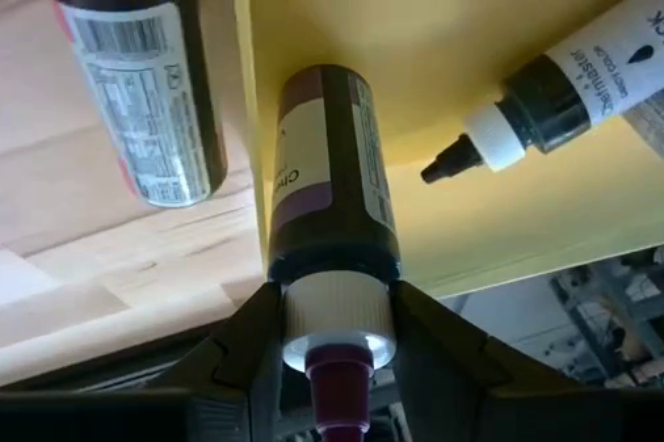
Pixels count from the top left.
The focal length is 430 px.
- How long is the white cap located at (x=494, y=137) please in centimeters? Format: JSON
- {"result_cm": 2.2}
- How far is the white cap located at (x=494, y=137) from me, looking through this camera in centimeters? Format: JSON
- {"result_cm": 14.4}
